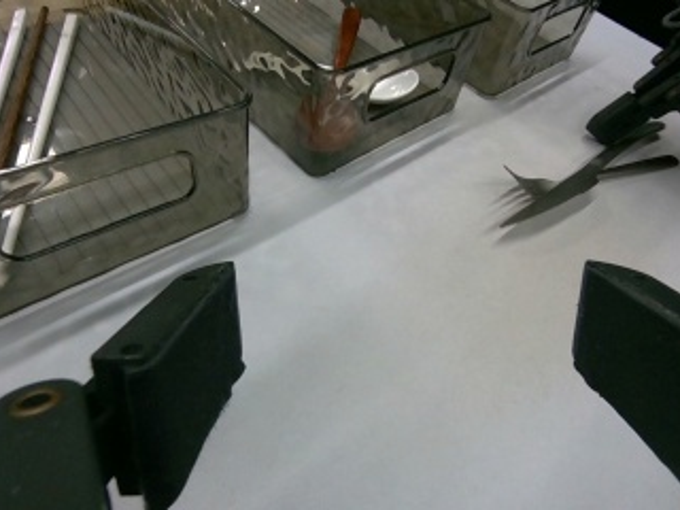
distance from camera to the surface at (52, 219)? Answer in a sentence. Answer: From where the picture was taken, the surface at (52, 219) is about 0.252 metres away.
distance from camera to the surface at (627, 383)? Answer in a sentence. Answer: From where the picture was taken, the surface at (627, 383) is about 0.081 metres away.
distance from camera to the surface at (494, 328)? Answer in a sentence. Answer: From where the picture was taken, the surface at (494, 328) is about 0.248 metres away.
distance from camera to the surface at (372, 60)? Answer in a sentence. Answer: From where the picture was taken, the surface at (372, 60) is about 0.253 metres away.
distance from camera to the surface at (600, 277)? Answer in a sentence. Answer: From where the picture was taken, the surface at (600, 277) is about 0.087 metres away.
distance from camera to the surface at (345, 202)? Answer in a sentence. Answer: From where the picture was taken, the surface at (345, 202) is about 0.290 metres away.
